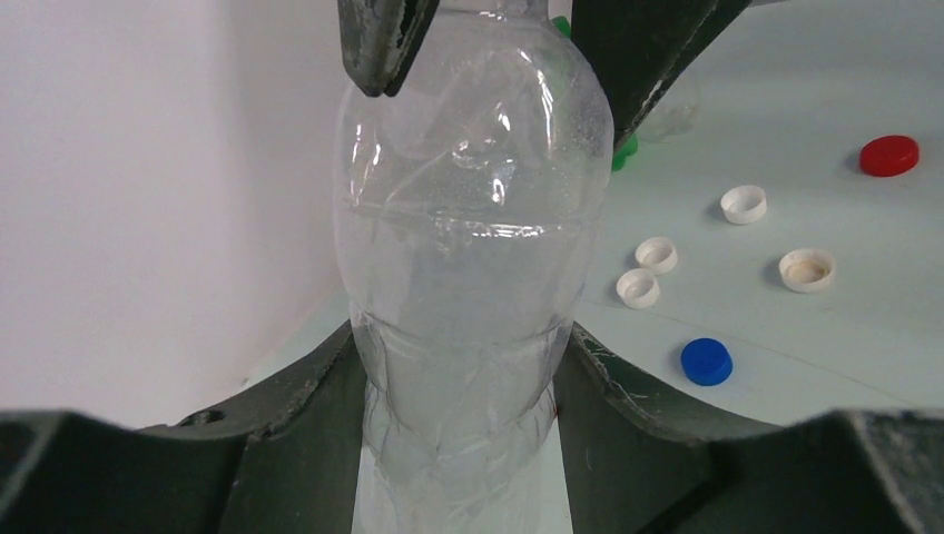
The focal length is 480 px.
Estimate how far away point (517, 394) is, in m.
0.101
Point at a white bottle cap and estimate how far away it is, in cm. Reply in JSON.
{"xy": [745, 199], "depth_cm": 38.1}
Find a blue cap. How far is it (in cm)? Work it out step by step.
Location: (706, 358)
Endpoints: (695, 340), (717, 384)
Apparent size = sqrt((717 - 695)**2 + (384 - 340)**2) = 49 px
True size ~ 3.1 cm
Distance = focal length * true size / apparent size = 480 * 3.1 / 49 = 30.4 cm
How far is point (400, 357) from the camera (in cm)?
9.8
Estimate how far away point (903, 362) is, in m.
0.259
